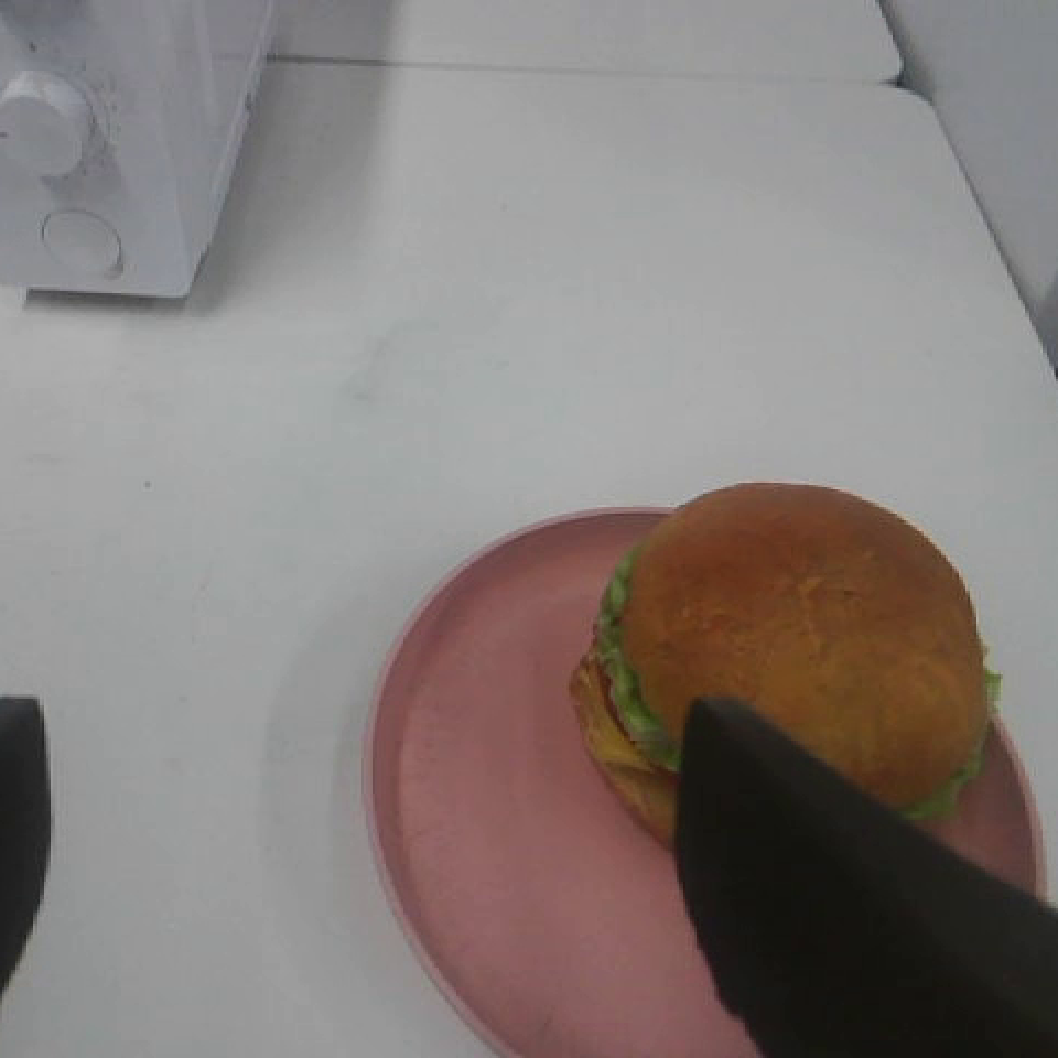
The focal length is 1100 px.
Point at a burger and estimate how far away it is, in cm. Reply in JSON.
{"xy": [787, 629], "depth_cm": 28.4}
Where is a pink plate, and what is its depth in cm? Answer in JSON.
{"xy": [479, 794], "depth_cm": 36.7}
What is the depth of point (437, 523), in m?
0.45
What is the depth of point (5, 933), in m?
0.11
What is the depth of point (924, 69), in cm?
67.4
